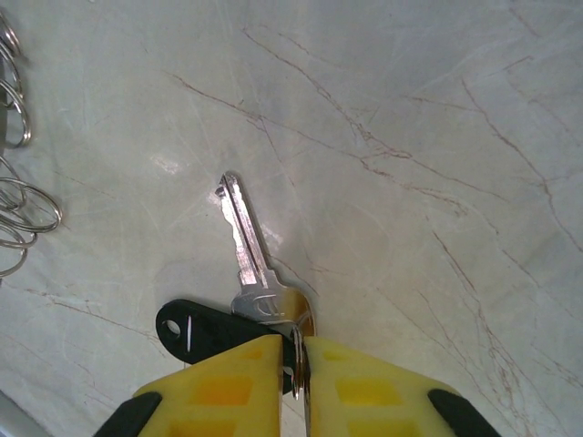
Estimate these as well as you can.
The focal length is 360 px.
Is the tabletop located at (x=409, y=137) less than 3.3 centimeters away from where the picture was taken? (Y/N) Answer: N.
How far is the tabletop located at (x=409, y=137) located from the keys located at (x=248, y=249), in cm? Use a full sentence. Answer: The straight-line distance between the tabletop located at (x=409, y=137) and the keys located at (x=248, y=249) is 5.0 centimeters.
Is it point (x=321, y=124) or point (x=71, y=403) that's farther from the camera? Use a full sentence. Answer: Between point (x=321, y=124) and point (x=71, y=403), the one lying at greater depth is point (x=71, y=403).
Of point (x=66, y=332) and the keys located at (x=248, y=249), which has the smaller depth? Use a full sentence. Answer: Between the keys located at (x=248, y=249) and point (x=66, y=332), the nearer to the camera turns out to be the keys located at (x=248, y=249).
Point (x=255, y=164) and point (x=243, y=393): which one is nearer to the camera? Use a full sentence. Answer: Checking point (x=255, y=164) against point (x=243, y=393), the one with less depth is point (x=243, y=393).
